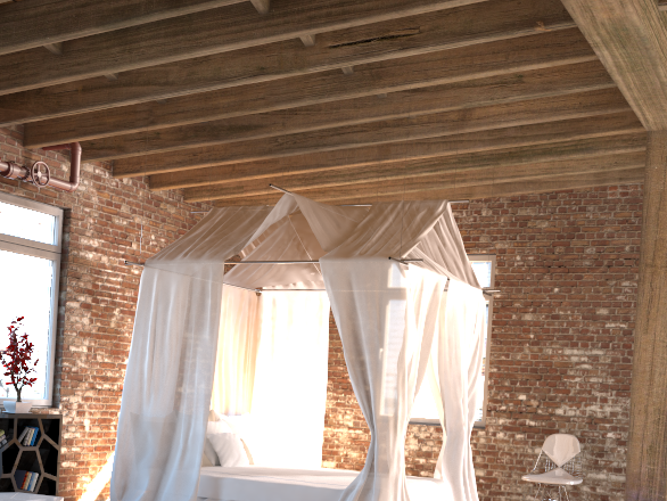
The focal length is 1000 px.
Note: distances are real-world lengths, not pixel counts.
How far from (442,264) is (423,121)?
45.9 inches

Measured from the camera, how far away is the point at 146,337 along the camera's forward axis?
25.5 ft

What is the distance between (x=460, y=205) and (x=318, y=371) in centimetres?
259

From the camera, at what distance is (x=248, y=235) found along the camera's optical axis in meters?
8.10

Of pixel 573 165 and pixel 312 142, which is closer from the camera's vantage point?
pixel 312 142

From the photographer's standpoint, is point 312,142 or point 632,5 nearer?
point 632,5

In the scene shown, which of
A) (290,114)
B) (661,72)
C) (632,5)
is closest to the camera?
(632,5)

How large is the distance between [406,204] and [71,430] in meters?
3.74

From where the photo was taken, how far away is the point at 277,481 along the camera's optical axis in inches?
287

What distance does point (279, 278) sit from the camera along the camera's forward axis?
30.2 feet

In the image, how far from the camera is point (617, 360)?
31.7 ft

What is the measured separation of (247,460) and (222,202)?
370 centimetres

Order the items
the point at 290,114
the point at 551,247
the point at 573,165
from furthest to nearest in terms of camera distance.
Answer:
1. the point at 551,247
2. the point at 573,165
3. the point at 290,114

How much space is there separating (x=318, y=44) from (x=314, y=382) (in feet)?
11.4

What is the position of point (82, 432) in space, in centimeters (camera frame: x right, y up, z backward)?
(-233, -168, -917)

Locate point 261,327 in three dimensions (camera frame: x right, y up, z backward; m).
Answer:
(-0.69, -0.73, -9.54)

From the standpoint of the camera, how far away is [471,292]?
8.21m

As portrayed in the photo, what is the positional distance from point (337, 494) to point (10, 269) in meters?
3.59

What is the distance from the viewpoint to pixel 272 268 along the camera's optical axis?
9076 mm

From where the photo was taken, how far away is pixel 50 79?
7.02 m

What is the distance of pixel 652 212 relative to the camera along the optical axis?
7.17 meters

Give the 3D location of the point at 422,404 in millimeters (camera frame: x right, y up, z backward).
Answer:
(955, -1631, -10574)
